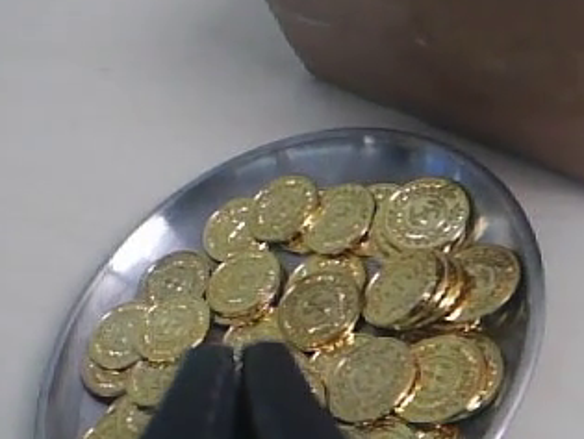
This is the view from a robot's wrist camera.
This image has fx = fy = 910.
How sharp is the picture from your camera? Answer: It is somewhat soft and grainy, with fine details blurred.
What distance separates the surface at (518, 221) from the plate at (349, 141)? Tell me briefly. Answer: Around 9.9 centimeters.
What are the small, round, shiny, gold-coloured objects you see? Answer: They look like gold-coloured coins.
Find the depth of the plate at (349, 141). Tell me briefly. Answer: Estimated at 40.9 centimeters.
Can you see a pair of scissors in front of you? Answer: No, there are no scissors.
